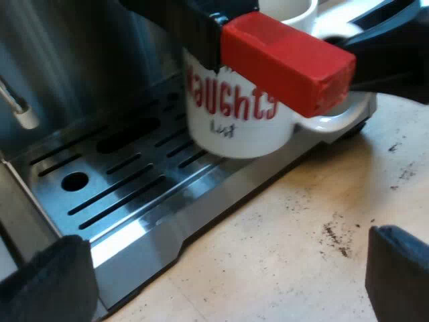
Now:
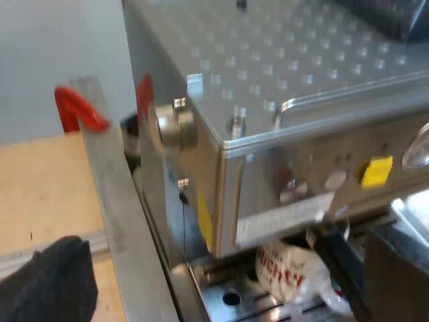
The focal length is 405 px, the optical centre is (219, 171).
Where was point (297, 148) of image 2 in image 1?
out of view
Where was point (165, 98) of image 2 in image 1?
out of view
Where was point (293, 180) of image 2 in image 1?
out of view
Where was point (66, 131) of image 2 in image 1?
out of view
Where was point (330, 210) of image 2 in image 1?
out of view
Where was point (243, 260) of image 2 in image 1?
[87, 132]
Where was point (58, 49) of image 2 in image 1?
out of view
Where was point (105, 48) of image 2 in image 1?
out of view
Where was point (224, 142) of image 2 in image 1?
out of view
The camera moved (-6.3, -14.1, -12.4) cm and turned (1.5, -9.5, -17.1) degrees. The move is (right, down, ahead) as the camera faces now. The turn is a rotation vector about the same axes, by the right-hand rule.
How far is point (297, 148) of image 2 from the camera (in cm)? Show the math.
Match in image 1: out of view, so can't triangulate
Depth by eye ≈ 21.6 cm
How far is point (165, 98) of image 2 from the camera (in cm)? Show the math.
Match in image 1: out of view, so can't triangulate
Depth by eye ≈ 28.2 cm
